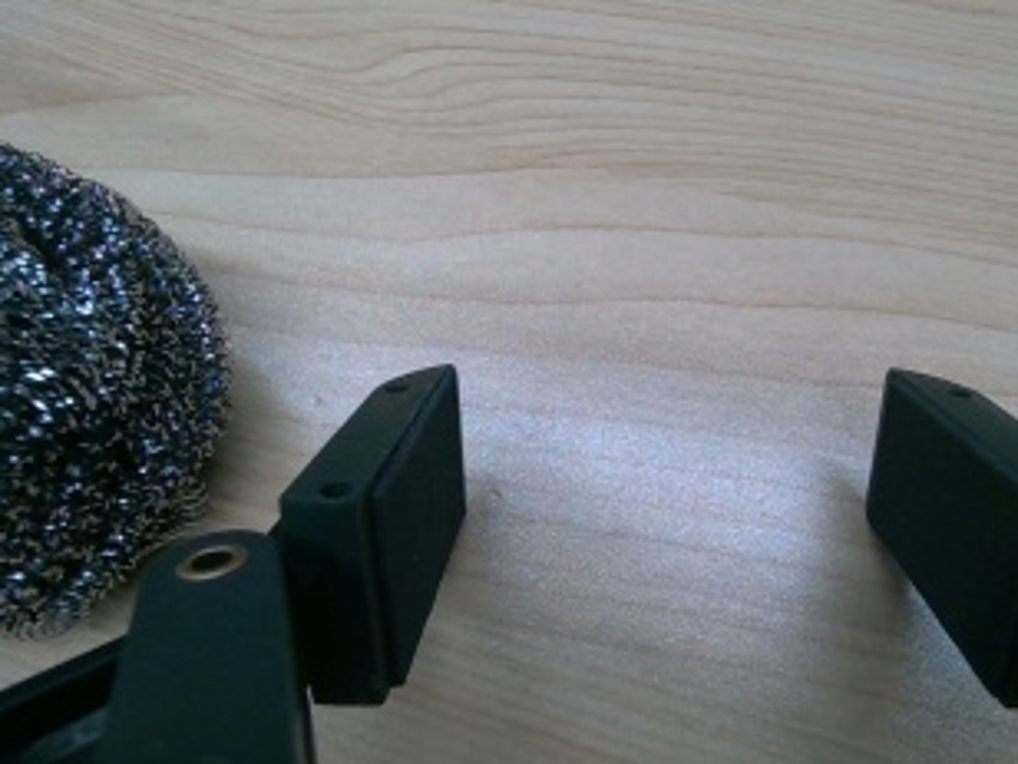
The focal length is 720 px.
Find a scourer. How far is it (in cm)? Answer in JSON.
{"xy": [67, 348], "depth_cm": 7.6}
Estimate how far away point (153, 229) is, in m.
0.10
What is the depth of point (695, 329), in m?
0.12
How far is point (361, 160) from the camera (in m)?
0.14
